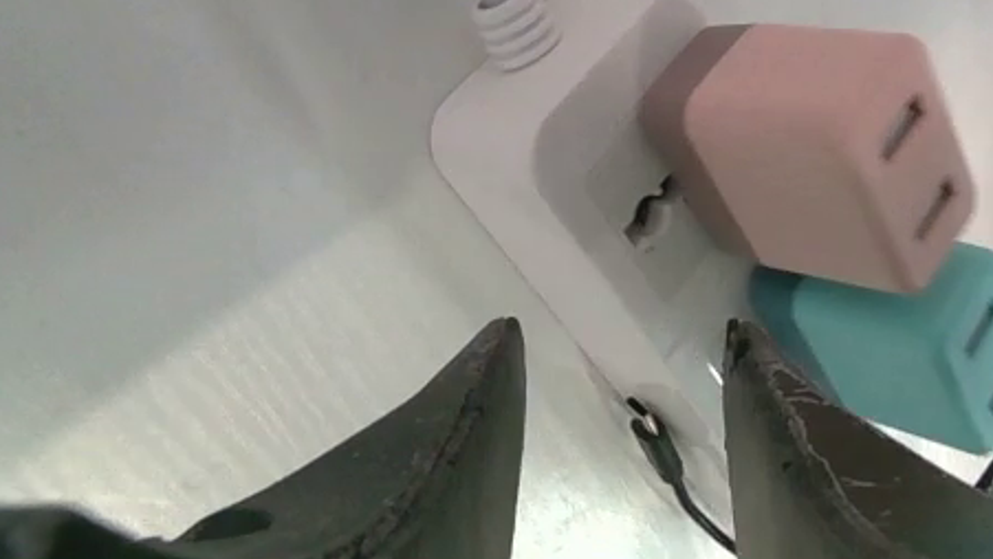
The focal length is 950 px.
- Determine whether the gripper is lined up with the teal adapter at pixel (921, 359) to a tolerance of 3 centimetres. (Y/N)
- N.
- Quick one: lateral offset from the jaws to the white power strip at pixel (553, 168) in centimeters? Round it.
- Left by 1 centimetre.
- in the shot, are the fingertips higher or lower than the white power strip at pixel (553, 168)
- In the shot, the fingertips appear lower than the white power strip at pixel (553, 168).
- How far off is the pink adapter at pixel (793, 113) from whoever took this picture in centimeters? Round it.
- Around 14 centimetres.
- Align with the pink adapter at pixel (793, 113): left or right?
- Right.
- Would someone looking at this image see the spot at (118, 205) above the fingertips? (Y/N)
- Y.
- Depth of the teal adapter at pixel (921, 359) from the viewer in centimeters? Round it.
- Around 17 centimetres.
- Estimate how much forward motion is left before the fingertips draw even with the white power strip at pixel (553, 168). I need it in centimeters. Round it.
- Around 3 centimetres.
